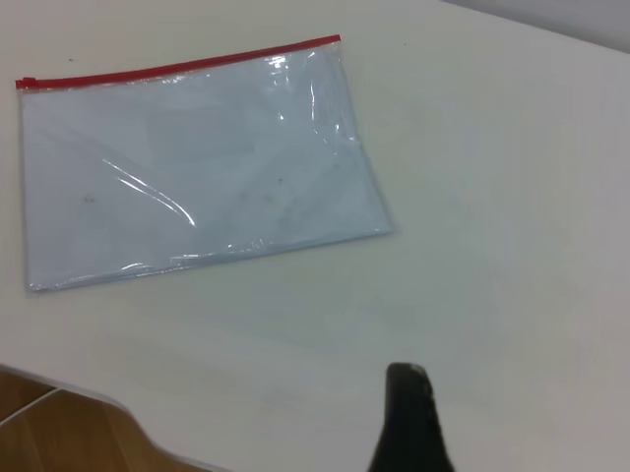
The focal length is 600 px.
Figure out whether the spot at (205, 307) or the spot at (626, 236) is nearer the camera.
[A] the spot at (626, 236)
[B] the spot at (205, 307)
[B] the spot at (205, 307)
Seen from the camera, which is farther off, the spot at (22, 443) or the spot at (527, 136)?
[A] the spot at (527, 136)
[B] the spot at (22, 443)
[B] the spot at (22, 443)
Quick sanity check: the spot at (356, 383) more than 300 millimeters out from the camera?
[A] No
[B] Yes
[B] Yes
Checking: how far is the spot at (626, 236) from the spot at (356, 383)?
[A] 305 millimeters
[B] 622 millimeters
[A] 305 millimeters
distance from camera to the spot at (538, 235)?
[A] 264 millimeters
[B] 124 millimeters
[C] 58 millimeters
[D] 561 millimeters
[D] 561 millimeters
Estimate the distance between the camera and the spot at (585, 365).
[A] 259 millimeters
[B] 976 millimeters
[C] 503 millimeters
[C] 503 millimeters
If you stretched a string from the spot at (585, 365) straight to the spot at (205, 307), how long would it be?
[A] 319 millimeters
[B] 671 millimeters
[A] 319 millimeters
